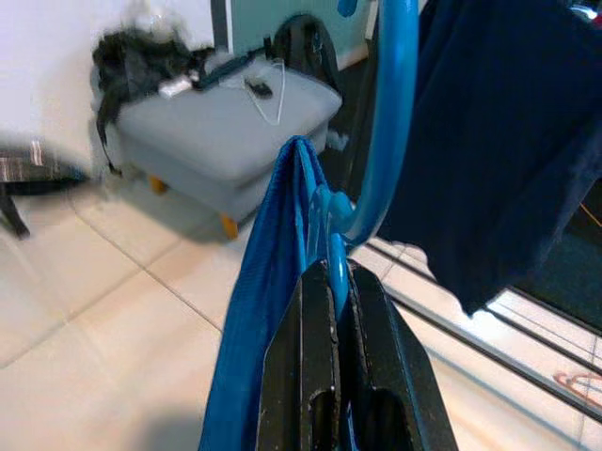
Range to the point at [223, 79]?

109.1 cm

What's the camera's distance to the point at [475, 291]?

60.8 cm

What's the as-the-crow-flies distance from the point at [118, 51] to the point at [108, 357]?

74.3 cm

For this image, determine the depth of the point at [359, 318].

7.5 cm

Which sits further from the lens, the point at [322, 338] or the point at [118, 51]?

the point at [118, 51]

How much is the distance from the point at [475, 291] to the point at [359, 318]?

60.5 cm

